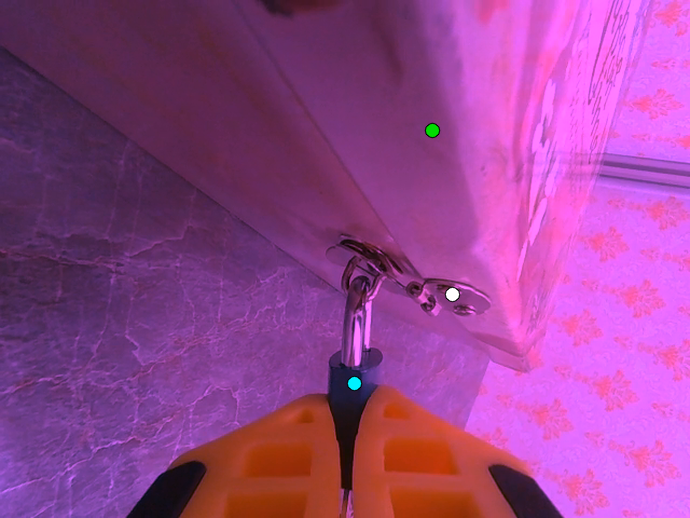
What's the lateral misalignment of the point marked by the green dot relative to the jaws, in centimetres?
About 0.9 centimetres right.
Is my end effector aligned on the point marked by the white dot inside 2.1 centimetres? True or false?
false
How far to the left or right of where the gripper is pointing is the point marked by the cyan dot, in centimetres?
Roughly 0.2 centimetres right.
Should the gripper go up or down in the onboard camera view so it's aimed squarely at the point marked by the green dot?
Nudge it up.
